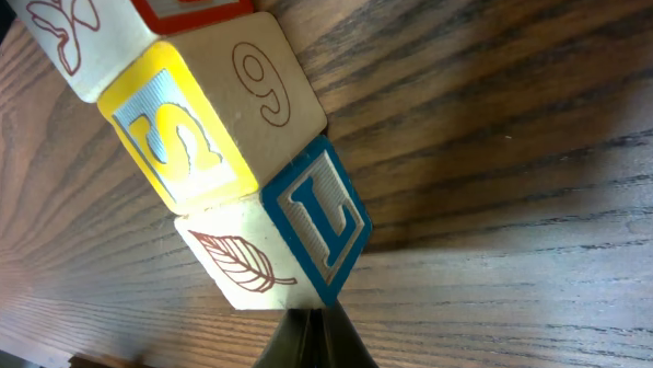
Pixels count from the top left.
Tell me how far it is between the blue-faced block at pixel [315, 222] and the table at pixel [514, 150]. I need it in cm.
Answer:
The actual distance between the blue-faced block at pixel [315, 222] and the table at pixel [514, 150] is close to 4.3 centimetres.
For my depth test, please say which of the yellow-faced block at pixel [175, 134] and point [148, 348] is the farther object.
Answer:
Measured from the camera, the farther of the yellow-faced block at pixel [175, 134] and point [148, 348] is point [148, 348].
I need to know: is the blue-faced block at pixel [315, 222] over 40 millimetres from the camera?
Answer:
Yes
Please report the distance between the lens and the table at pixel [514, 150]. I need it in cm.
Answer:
Along the camera's viewing axis, the table at pixel [514, 150] is 7.2 centimetres out.
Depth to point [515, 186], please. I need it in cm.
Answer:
Point [515, 186] appears at a camera distance of 7.6 centimetres.
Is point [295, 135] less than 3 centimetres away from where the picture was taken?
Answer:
No
